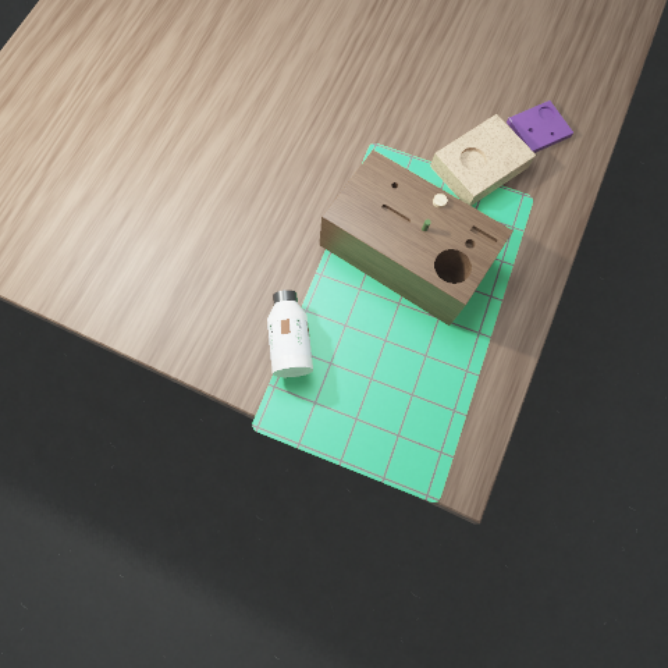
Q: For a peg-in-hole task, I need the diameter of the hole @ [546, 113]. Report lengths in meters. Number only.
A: 0.023
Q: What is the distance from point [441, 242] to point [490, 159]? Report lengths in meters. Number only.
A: 0.173
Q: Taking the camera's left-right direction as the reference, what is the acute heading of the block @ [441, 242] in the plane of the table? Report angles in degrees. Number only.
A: 33
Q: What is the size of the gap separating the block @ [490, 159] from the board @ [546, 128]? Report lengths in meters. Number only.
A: 0.016
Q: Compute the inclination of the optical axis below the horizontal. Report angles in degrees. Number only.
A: 72
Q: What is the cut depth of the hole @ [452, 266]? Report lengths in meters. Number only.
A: 0.070
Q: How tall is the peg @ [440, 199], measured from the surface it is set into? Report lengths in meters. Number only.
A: 0.006
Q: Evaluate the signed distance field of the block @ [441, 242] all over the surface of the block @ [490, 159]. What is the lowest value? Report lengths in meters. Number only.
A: 0.044
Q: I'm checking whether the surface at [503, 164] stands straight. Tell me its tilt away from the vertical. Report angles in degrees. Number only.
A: 89
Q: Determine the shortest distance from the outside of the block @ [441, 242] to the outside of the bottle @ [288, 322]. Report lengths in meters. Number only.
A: 0.080
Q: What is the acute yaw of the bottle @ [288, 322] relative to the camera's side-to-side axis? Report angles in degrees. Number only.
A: 83
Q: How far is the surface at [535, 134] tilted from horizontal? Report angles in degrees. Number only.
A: 2
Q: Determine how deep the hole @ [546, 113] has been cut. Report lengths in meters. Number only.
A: 0.004
